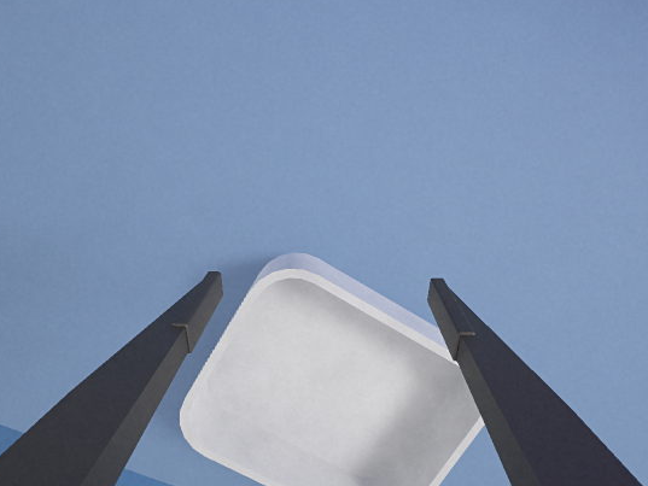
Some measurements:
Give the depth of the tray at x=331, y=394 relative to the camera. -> 32.6 cm
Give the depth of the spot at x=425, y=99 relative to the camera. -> 27.3 cm
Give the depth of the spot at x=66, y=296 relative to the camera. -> 30.3 cm
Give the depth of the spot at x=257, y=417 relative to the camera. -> 33.0 cm
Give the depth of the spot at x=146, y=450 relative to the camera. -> 33.8 cm
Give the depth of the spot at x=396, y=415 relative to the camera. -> 33.2 cm
